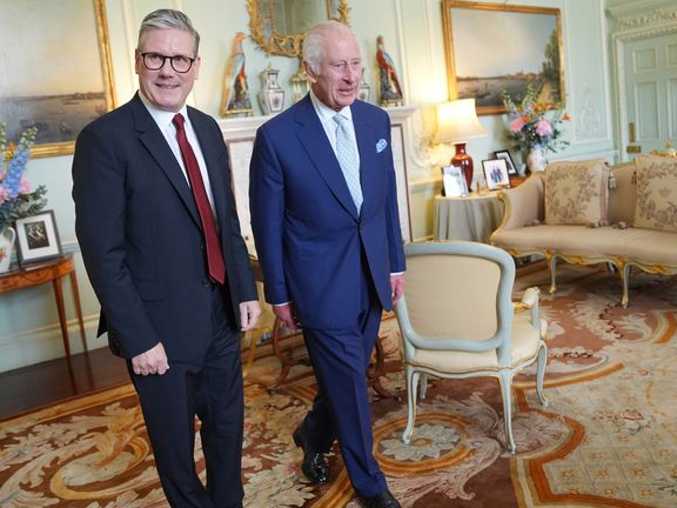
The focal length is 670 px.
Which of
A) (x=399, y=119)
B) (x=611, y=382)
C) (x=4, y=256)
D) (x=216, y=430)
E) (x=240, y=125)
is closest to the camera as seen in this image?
(x=216, y=430)

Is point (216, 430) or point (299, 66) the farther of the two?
point (299, 66)

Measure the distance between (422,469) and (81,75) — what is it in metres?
3.49

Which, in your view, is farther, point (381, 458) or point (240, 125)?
point (240, 125)

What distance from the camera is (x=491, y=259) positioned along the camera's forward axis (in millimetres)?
2546

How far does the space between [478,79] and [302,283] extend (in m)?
5.28

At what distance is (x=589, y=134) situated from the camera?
26.9 ft

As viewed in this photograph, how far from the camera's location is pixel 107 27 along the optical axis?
4.61 metres

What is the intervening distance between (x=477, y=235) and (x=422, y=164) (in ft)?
3.11

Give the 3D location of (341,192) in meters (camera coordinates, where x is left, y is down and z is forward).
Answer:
(-0.01, -0.19, 2.11)

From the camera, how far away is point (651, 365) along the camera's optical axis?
3.46 metres

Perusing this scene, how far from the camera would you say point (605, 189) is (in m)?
5.21

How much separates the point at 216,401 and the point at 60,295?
2.76 m

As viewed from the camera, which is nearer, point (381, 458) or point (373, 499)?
point (373, 499)

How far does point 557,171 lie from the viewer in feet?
18.0

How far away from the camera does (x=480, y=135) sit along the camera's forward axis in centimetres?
614

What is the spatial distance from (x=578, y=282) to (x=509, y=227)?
699mm

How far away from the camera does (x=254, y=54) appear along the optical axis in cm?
533

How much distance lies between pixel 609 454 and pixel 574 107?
6.28 metres

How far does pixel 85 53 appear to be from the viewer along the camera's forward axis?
454 cm

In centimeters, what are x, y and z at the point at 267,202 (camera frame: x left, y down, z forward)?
(22, -16, 211)

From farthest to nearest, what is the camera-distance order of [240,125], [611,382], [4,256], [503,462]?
[240,125] → [4,256] → [611,382] → [503,462]

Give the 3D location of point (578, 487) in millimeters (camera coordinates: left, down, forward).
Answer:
(-831, 807, 2328)
